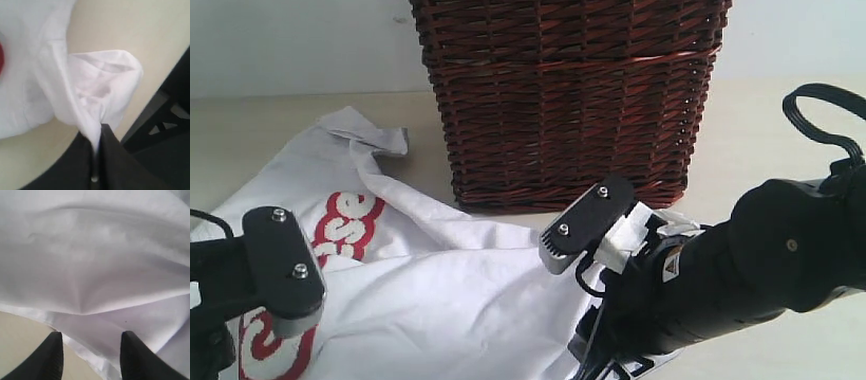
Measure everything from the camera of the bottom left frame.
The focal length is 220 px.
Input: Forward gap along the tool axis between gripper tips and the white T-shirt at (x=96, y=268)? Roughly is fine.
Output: About 0.09 meters along the axis.
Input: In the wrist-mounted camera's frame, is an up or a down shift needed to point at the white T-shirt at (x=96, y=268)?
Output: Head up to aim at the white T-shirt at (x=96, y=268).
